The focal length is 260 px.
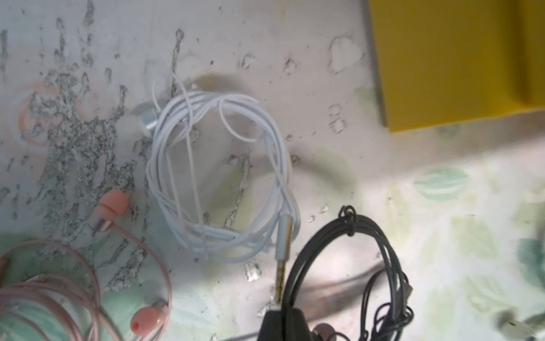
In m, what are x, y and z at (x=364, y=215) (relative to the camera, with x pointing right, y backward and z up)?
(0.055, -0.150, -0.025)

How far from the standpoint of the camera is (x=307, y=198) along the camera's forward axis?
0.147 meters

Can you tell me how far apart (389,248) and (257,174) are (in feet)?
0.266

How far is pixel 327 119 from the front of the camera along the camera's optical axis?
145mm

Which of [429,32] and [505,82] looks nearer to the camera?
[505,82]

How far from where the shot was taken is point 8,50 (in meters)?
0.131

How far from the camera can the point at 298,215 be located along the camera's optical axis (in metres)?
0.143

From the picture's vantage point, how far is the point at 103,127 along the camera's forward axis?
137mm

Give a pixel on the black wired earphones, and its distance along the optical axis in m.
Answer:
(362, 279), 0.154 m

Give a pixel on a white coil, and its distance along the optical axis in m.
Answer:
(225,174), 0.143 m

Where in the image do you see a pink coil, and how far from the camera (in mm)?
[34, 303], 140 mm

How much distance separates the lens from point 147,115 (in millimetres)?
138

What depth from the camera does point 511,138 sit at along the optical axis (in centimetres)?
15.4

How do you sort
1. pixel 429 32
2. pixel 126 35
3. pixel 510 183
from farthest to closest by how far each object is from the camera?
pixel 510 183 > pixel 126 35 > pixel 429 32

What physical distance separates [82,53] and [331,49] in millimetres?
129

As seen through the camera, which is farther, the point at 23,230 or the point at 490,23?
the point at 23,230

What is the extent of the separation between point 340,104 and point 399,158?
0.046 m

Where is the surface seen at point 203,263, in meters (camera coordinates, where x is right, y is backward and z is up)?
(-0.038, -0.146, -0.048)

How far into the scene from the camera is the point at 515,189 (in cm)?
15.7

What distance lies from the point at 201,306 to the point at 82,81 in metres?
0.128
